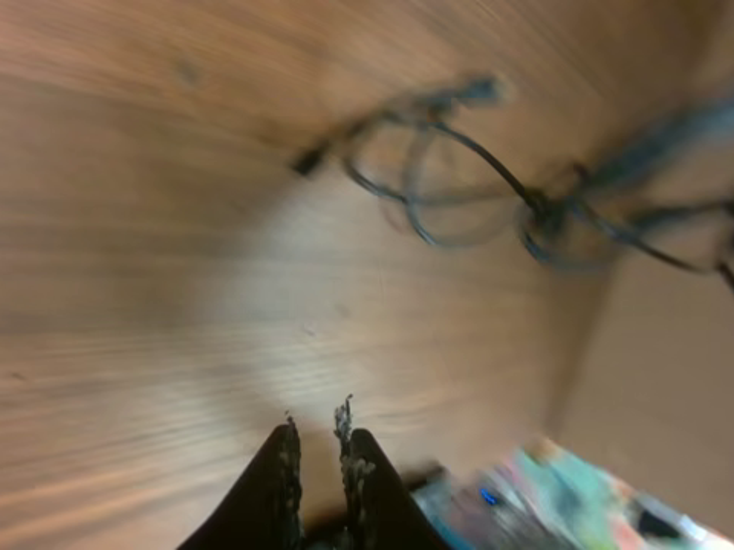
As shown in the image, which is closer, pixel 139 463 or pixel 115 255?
pixel 115 255

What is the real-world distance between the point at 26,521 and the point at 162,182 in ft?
0.681

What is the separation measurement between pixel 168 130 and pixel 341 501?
1.263 ft

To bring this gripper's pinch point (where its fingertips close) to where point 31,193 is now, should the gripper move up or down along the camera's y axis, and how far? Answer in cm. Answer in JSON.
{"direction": "up", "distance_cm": 7.2}

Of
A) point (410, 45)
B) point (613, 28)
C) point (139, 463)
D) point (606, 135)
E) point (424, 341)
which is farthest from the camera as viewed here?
point (606, 135)

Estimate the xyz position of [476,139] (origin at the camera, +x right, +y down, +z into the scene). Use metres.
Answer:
(0.093, -0.116, 0.435)

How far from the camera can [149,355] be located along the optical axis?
284mm

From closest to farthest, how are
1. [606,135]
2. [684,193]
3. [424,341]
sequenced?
[424,341], [606,135], [684,193]

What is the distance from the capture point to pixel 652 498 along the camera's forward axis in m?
0.830

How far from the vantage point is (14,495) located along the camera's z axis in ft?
0.834

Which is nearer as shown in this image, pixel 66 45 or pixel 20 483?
pixel 66 45

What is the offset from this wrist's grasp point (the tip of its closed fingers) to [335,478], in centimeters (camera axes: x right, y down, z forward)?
(-2.2, 15.7, 36.7)

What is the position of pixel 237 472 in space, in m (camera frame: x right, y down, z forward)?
(-0.099, 0.150, 0.368)

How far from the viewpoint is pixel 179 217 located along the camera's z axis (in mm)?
269

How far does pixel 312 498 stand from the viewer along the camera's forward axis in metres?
0.448

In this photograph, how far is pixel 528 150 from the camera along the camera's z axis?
498mm

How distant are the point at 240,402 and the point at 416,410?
0.230m

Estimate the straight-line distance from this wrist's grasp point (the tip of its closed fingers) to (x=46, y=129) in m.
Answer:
0.204

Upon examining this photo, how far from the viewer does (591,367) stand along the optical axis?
2.876ft

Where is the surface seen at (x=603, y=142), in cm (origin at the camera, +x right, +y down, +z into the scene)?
(27.8, -15.7, 60.7)

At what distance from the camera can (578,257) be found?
2.218ft

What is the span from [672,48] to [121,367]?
0.729 m

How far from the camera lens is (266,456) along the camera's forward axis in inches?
3.02

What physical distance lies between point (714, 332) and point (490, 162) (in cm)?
56.0

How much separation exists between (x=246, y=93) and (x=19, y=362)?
18.5 cm

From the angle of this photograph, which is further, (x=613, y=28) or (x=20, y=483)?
(x=613, y=28)

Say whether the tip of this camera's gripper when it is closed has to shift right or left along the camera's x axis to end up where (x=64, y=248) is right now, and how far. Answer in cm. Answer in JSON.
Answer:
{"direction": "left", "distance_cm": 14.0}
